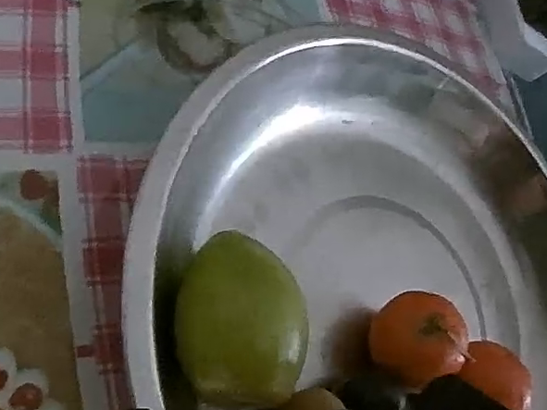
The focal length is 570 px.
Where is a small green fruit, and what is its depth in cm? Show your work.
Position in the image: (237, 310)
Endpoints: (241, 234), (241, 406)
Size in the image = 406 - 234 = 172 px
Real size ~ 4.9 cm
Depth = focal length * real size / size in the image = 570 * 4.9 / 172 = 16.2 cm
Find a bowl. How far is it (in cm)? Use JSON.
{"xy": [341, 147], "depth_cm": 22.2}
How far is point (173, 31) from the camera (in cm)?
20.1
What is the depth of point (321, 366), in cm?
19.7
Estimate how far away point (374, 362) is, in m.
0.195
